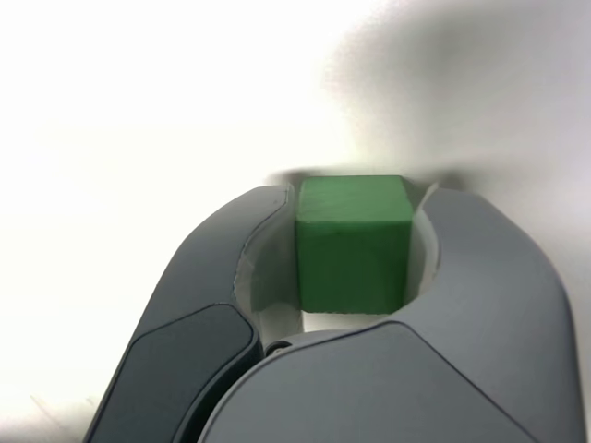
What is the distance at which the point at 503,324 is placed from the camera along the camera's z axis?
60 millimetres

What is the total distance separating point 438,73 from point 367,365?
0.110m

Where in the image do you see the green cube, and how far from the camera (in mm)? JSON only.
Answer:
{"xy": [354, 262], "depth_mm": 117}

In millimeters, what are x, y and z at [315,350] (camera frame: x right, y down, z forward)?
(4, 21, 60)

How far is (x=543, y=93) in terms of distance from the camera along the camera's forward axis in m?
0.125

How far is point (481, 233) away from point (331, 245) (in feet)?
0.154

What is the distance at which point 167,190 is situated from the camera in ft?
0.537

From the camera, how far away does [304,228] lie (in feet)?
0.381

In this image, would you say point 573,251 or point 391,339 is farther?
point 573,251

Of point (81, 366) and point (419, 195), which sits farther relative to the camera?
point (81, 366)

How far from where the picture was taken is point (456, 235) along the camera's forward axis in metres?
0.082

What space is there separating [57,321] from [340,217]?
19.9cm

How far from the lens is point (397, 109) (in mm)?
134

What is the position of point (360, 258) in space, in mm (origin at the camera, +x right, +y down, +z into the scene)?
(22, 12, 117)

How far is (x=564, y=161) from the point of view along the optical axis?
0.135 metres

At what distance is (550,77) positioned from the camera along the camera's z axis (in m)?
0.123

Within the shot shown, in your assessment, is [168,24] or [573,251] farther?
[573,251]

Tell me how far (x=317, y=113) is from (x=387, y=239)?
0.057 m
